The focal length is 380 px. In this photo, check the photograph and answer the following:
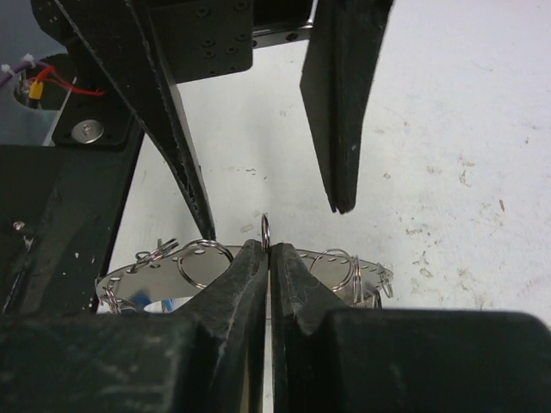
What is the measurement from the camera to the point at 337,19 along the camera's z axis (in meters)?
0.120

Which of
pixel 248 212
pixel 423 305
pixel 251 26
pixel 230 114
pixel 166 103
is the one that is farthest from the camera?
pixel 230 114

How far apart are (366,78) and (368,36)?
0.046 ft

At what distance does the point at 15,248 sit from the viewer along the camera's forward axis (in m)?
0.299

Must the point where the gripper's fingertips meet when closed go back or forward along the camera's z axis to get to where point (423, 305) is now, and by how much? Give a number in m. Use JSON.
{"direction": "forward", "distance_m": 0.144}

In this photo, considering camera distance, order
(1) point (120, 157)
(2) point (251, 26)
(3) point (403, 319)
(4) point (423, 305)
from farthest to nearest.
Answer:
(1) point (120, 157) > (4) point (423, 305) > (2) point (251, 26) > (3) point (403, 319)

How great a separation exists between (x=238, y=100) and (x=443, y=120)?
225mm

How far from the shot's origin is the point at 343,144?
0.467 ft

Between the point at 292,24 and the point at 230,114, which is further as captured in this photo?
the point at 230,114

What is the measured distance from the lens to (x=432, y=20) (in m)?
0.508

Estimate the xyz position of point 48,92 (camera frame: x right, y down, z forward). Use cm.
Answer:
(-24.4, -12.3, 39.9)

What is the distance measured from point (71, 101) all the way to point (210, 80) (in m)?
0.146

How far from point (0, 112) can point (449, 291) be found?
46.0 centimetres

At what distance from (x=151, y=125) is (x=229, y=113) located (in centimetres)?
27.9

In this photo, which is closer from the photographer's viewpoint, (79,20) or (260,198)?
(79,20)

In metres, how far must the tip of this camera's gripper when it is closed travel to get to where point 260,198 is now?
0.192

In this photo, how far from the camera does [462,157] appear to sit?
1.240 ft

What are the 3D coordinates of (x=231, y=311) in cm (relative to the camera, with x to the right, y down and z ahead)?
(-0.9, 2.2, 7.9)

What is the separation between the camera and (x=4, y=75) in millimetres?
397

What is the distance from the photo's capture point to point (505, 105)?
0.424m

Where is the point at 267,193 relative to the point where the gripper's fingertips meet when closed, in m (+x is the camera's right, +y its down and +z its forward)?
(-0.005, -0.030, 0.193)

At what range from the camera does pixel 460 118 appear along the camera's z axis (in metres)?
0.409

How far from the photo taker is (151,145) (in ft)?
1.201

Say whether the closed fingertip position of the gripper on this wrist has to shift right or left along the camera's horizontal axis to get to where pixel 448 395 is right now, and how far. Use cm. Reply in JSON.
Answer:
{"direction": "right", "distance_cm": 1.6}

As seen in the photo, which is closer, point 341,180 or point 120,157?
point 341,180

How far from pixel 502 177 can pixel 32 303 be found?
16.88 inches

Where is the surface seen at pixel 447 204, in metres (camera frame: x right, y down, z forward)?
(0.160, -0.002, 0.347)
